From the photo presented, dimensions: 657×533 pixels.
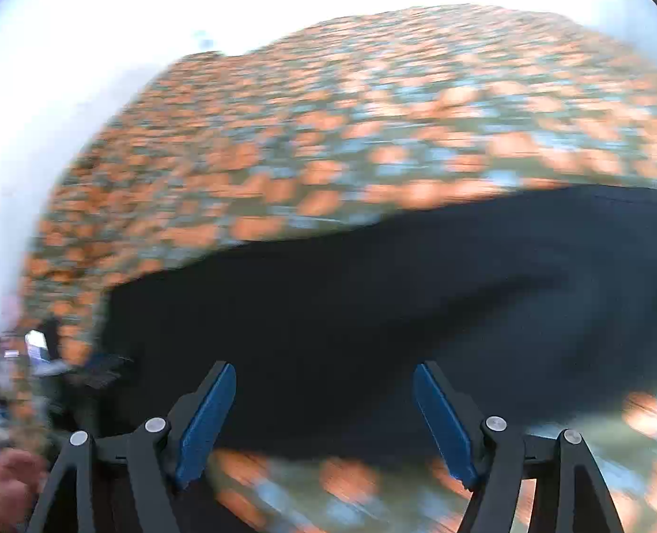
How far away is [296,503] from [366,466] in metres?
0.06

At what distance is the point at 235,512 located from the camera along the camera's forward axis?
0.560ft

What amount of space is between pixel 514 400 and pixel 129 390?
1.326 ft

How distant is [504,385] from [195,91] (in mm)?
1298

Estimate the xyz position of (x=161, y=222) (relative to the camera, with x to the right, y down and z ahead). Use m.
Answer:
(-0.332, -0.094, 0.510)

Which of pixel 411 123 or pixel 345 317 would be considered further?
pixel 411 123

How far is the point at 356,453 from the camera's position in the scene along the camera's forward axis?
0.571 ft

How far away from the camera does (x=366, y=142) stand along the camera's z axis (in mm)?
384

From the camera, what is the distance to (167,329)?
0.33m

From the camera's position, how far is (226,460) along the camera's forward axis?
8.01 inches

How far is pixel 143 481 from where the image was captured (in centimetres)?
4.4

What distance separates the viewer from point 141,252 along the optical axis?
0.48 metres

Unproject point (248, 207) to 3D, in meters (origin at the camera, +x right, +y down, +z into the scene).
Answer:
(-0.115, -0.087, 0.406)

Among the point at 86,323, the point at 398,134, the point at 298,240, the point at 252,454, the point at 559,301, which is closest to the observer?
the point at 559,301

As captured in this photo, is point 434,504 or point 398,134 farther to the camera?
point 398,134

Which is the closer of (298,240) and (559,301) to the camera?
(559,301)

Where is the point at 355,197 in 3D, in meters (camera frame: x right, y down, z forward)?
(0.031, -0.079, 0.327)

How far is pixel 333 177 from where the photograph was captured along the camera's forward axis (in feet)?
1.19

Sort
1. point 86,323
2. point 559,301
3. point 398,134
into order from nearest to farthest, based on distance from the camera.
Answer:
point 559,301 < point 398,134 < point 86,323

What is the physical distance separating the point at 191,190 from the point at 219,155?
106 millimetres

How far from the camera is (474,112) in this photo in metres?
0.34

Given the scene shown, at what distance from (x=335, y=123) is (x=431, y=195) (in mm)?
253

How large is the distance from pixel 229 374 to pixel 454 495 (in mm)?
166
